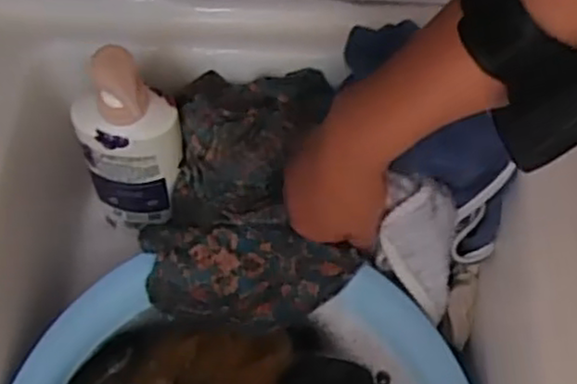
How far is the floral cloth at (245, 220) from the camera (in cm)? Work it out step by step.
Edge pixels: (271, 75), (271, 326)
Actual span ≈ 19.9 cm
Apparent span = 326 − 75 = 251 px
Focal length ≈ 700 px
Distance = focal length × actual span / apparent span = 700 × 19.9 / 251 = 55.5 cm
